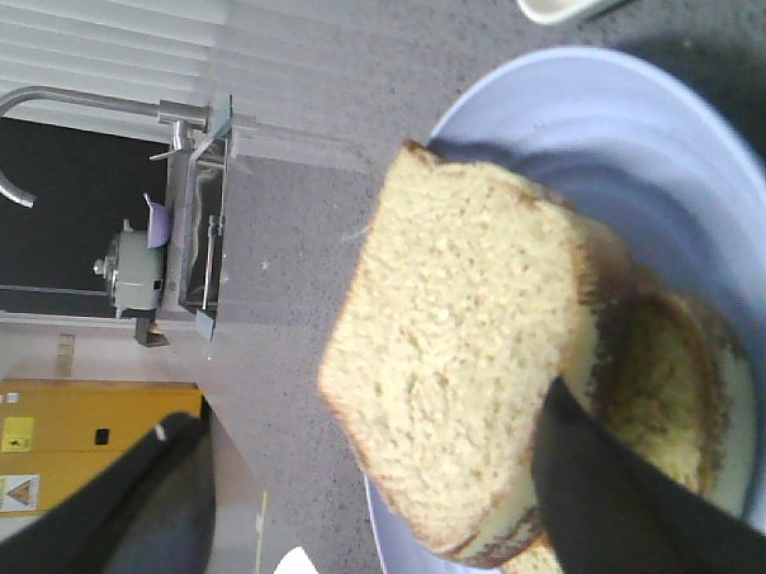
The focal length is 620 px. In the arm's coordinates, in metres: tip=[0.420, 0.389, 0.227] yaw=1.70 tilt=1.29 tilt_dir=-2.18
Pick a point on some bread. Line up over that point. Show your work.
Bread: pixel (488, 290)
Where the gripper would land: (707, 459)
Offset right in the picture: about -0.038 m
Offset up in the picture: about 0.049 m
Picture right, in the arm's axes = (cos(yaw), sin(yaw)) = (cos(1.70), sin(1.70)) = (-0.129, 0.992)
Picture up, in the arm's axes = (-sin(yaw), cos(yaw)) = (-0.992, -0.129)
Move = offset right * picture right + offset up * picture up = -0.038 * (-0.129, 0.992) + 0.049 * (-0.992, -0.129) = (-0.044, -0.044) m
New position = tip + move = (0.420, 0.389) + (-0.044, -0.044) = (0.376, 0.345) m
Length of the move = sqrt((-0.044)^2 + (-0.044)^2) = 0.062 m
Lined up before moving (within 0.02 m)? 0.062 >= 0.02, so no
